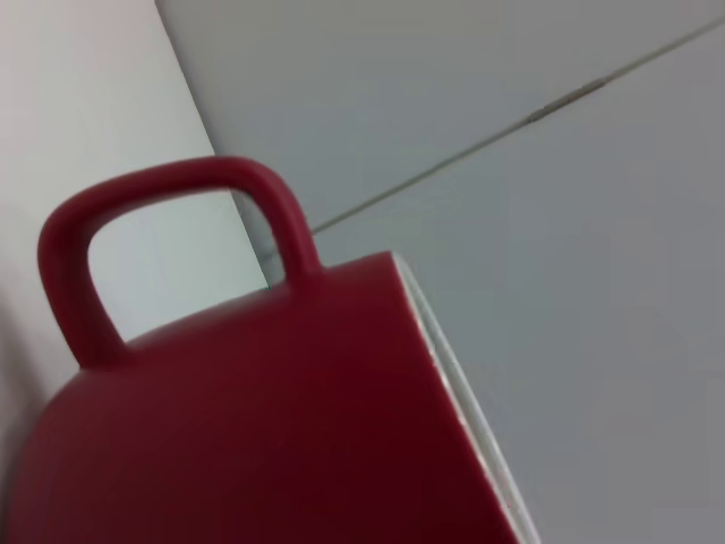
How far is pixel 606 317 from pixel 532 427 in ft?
0.244

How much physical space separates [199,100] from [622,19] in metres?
0.259

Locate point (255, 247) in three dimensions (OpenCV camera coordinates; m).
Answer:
(-0.068, -0.015, 0.404)

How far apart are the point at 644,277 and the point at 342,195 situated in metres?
0.183

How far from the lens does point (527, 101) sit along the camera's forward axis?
41.1 centimetres

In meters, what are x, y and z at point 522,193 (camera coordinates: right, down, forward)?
(0.090, -0.048, 0.406)

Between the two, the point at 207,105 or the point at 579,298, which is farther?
the point at 207,105

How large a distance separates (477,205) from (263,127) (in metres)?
0.144

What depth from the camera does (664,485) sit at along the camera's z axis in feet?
1.223

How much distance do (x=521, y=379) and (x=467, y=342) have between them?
36 millimetres

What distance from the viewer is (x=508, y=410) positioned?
0.393 m

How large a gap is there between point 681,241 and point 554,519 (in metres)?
0.170

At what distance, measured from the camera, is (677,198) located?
0.383 metres

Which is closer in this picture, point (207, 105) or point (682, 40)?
point (682, 40)

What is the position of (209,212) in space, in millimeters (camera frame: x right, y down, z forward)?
(-79, -30, 335)

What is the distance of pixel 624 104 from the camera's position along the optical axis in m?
0.391

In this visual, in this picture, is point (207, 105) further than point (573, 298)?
Yes

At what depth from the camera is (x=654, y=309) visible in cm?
37.6

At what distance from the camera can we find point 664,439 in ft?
1.215

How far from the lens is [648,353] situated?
1.222 ft

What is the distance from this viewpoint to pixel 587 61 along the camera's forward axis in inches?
15.71
